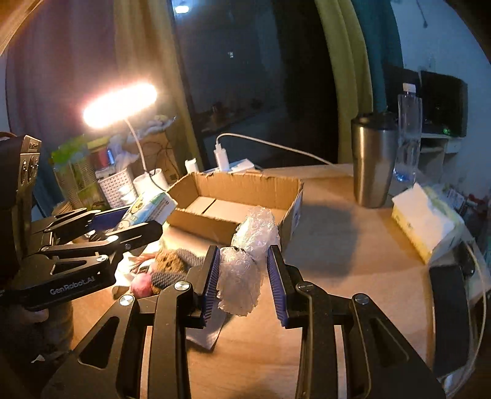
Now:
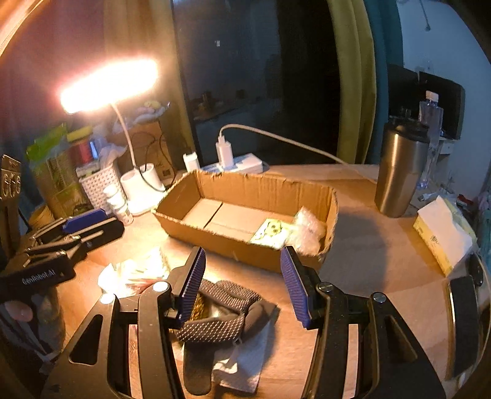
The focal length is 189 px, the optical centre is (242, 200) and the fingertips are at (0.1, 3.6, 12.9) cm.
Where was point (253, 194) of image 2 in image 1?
[239, 190]
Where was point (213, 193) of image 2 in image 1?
[208, 191]
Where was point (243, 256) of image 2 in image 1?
[223, 238]
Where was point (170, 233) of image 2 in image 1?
[171, 223]
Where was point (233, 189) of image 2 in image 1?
[224, 187]
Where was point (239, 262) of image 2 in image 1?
[220, 243]
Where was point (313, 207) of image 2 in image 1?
[287, 199]
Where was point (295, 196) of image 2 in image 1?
[272, 190]
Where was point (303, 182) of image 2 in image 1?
[276, 176]
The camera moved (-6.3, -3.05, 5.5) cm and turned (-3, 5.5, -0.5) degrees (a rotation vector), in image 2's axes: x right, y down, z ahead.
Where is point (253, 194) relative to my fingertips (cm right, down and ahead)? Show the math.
Same point in image 1: (239, 190)
Lens distortion: small
With the camera's turn undone = (239, 190) rotated by (3, -5.5, 0.5) degrees = (221, 180)
Shift in x = 221 − 253 = -32 px
Pixels from centre = 221 − 242 = -21 px
Depth = (focal length × move right − pixels from centre × move ahead) ÷ shift = (189 × (-6.3) − (-21) × 5.5) ÷ (-32) = (-1190.7 − (-115.5)) ÷ (-32) = -1075.2 ÷ (-32) = 33.6 cm
Right of the camera = (x − centre x) × depth ÷ focal length = (253 − 242) × 33.6 ÷ 189 = 2.0 cm
Down from the camera = (y − centre y) × depth ÷ focal length = (194 − 200) × 33.6 ÷ 189 = -1.1 cm
From the fingertips = (right, down, depth) − fingertips = (2.0, -1.1, 33.6) − (0.1, 3.6, 12.9) = (1.9, -4.7, 20.7) cm
Between the fingers? no
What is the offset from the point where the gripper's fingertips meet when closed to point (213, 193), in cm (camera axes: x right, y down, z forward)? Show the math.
Same point in image 1: (208, 191)
Lens distortion: small
With the camera's turn undone = (208, 191) rotated by (3, -5.5, 0.5) degrees = (189, 180)
Shift in x = 189 − 213 = -24 px
Pixels from centre = 189 − 242 = -53 px
Depth = (focal length × move right − pixels from centre × move ahead) ÷ shift = (189 × (-6.3) − (-53) × 5.5) ÷ (-24) = (-1190.7 − (-291.5)) ÷ (-24) = -899.2 ÷ (-24) = 37.5 cm
Right of the camera ≈ -5.9 cm
Down from the camera ≈ -1.4 cm
From the fingertips = (right, down, depth) − fingertips = (-5.9, -1.4, 37.5) − (0.1, 3.6, 12.9) = (-6.0, -5.0, 24.6) cm
Between the fingers? no
